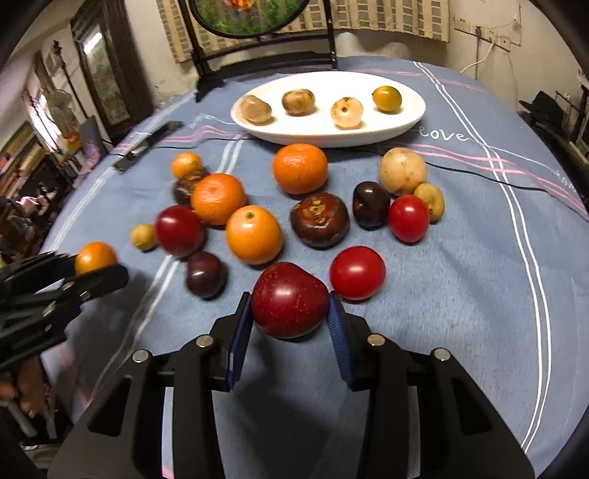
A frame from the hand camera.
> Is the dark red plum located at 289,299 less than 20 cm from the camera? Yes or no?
yes
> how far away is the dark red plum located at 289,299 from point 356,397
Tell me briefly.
The distance is about 6.6 cm.
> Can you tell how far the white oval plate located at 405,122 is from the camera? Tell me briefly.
17.6 cm.
